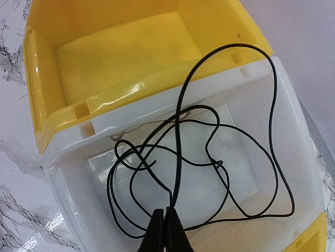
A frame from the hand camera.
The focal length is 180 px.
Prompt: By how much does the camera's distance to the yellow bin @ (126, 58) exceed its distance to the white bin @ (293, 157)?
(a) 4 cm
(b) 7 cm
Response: b

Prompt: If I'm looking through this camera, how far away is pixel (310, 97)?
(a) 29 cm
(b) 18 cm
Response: b

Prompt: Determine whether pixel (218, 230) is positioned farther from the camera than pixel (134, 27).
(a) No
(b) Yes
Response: a

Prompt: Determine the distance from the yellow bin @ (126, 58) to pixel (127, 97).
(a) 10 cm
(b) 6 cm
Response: a

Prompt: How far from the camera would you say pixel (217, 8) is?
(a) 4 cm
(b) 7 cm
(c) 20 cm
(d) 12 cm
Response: d

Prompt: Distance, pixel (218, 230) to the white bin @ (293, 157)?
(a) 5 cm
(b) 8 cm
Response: b

